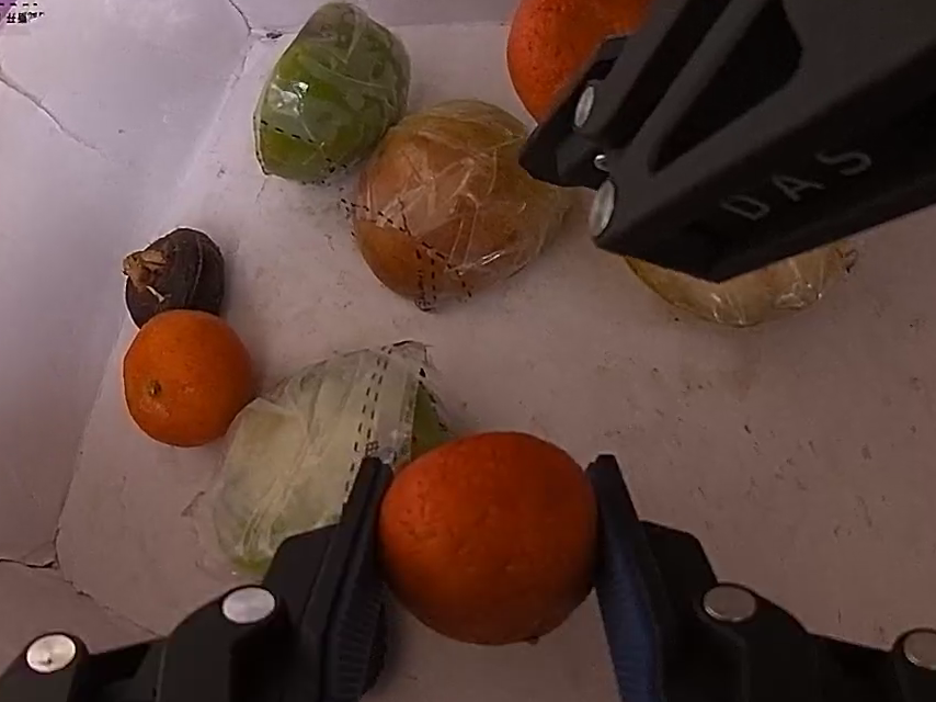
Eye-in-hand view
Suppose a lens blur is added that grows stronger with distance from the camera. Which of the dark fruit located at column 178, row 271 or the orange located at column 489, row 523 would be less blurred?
the orange
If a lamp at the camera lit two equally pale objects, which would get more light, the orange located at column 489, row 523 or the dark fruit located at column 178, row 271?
the orange
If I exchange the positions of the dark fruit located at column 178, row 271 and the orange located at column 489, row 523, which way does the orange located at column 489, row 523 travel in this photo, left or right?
left
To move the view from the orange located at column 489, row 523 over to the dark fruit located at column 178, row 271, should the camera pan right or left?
left
